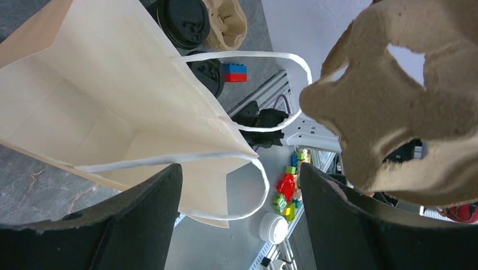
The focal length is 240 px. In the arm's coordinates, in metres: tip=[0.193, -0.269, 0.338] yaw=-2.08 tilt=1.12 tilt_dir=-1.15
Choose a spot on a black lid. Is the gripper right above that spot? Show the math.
Black lid: at (206, 68)
Going straight down, the gripper lands at: (239, 166)
Gap right in the image ≈ 0.167 m (measured in the arm's xy plane; from this camera angle, the point appears left of the landing spot)
Gap up in the image ≈ 0.111 m
Image right, in the arm's axes = (cos(yaw), sin(yaw)) = (cos(-2.08), sin(-2.08)) = (-0.487, -0.873)
Image up, in the arm's axes = (-sin(yaw), cos(yaw)) = (0.873, -0.487)
Move = gap right × image right + gap up × image up = 0.167 × (-0.487, -0.873) + 0.111 × (0.873, -0.487) = (0.016, -0.200) m
New position = tip + move = (0.193, -0.269) + (0.016, -0.200) = (0.209, -0.469) m
Distance to move = √(0.016² + (-0.200)²) = 0.201 m
Lined up (within 0.02 m)? 0.201 ≥ 0.02, so no
